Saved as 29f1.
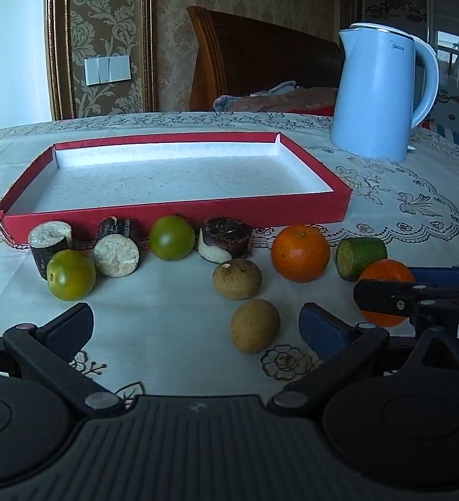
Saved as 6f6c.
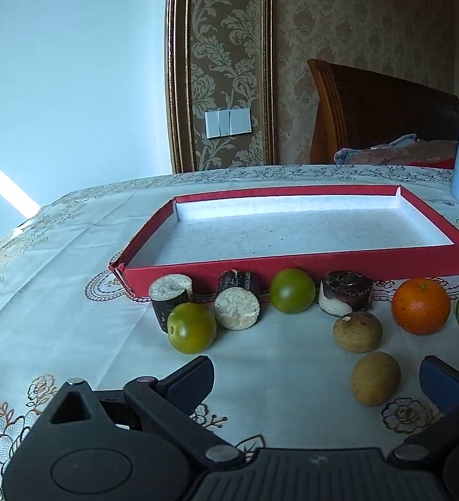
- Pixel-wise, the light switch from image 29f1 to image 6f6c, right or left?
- Right
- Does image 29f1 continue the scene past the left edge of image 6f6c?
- No
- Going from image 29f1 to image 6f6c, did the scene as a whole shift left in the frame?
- No
